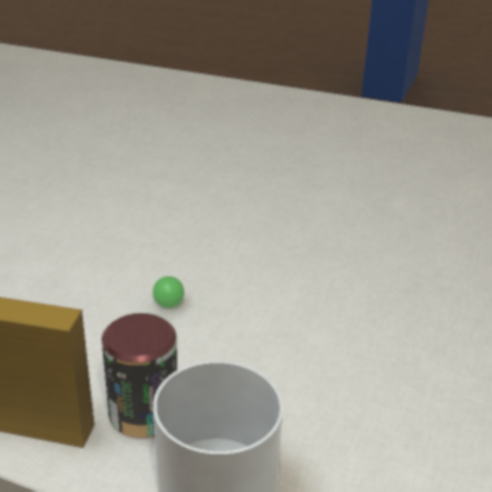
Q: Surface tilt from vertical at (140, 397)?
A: 0°.
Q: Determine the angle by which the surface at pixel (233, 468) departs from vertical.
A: 0°.
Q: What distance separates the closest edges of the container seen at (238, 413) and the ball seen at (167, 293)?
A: 0.213 m.
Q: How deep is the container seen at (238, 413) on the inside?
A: 0.101 m.
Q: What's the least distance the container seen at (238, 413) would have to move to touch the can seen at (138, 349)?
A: 0.028 m.
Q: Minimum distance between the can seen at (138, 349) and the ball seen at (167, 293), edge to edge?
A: 0.132 m.
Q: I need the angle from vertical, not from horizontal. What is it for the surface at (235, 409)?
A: 0°.
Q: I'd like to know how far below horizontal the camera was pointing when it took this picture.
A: 33°.
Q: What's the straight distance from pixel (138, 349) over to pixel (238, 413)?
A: 0.116 m.
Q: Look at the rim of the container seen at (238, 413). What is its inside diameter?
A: 0.108 m.
